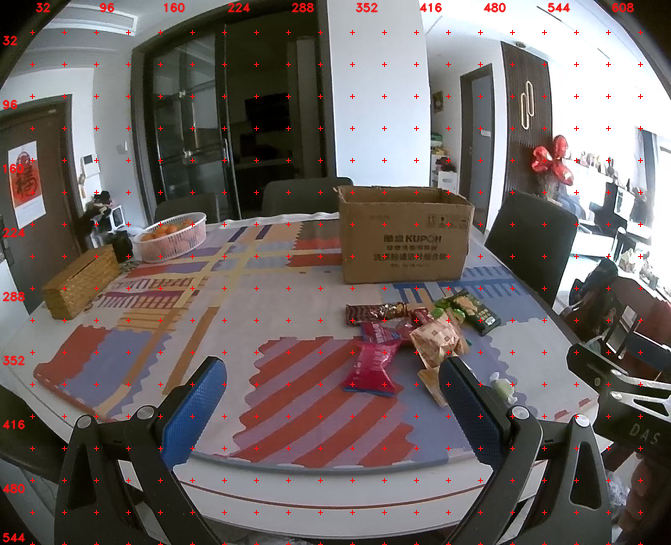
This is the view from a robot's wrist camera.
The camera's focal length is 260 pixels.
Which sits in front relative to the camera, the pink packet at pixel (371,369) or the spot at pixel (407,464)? The spot at pixel (407,464).
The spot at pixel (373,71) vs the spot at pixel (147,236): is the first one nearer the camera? No.
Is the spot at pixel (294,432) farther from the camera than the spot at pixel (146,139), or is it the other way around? The spot at pixel (146,139).
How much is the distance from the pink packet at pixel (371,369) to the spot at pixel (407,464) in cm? Approx. 11.1cm.
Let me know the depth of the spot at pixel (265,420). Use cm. Approx. 24.0cm.
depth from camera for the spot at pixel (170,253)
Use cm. Approx. 62.0cm.
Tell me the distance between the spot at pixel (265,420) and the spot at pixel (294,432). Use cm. Approx. 3.5cm.
